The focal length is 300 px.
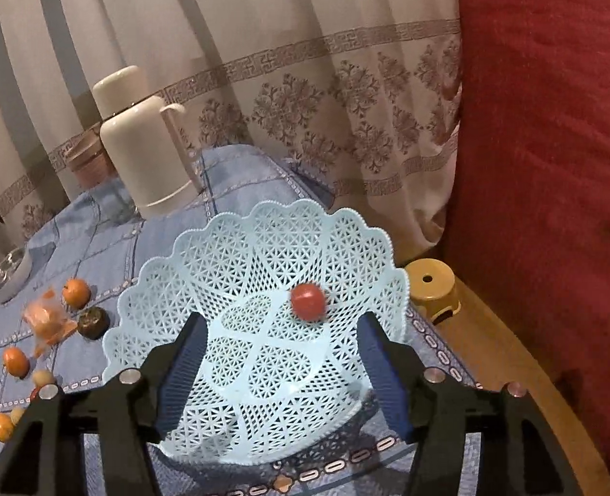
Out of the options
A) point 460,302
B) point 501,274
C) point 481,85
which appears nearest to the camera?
point 481,85

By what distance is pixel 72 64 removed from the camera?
41.6 cm

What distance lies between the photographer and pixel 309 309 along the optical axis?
8.51 inches

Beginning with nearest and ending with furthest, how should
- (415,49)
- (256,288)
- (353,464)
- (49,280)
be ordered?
(353,464)
(256,288)
(49,280)
(415,49)

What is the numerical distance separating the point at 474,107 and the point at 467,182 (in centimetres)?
25.8

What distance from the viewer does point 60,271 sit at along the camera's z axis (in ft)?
1.27

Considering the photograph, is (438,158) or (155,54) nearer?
(155,54)

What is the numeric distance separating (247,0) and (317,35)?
187 mm

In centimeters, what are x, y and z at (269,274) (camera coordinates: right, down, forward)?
(-3.2, 2.4, 26.7)

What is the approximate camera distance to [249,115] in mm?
620

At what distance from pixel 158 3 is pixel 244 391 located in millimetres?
719

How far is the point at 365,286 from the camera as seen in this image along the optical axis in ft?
0.69

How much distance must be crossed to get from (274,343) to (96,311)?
0.693 ft

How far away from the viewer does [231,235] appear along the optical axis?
10.66 inches

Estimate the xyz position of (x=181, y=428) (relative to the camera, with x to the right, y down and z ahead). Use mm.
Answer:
(-73, 111, 146)

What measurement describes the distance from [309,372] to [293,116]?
0.61 m

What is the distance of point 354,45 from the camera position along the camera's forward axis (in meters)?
0.58

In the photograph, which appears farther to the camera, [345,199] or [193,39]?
[345,199]

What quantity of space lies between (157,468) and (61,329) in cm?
23.8

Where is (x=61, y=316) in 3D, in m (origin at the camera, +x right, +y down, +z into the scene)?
(-0.300, 0.089, 0.271)

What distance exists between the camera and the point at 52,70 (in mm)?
389

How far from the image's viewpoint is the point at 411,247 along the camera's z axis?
1.01 m

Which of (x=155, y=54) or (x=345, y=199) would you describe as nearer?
(x=155, y=54)
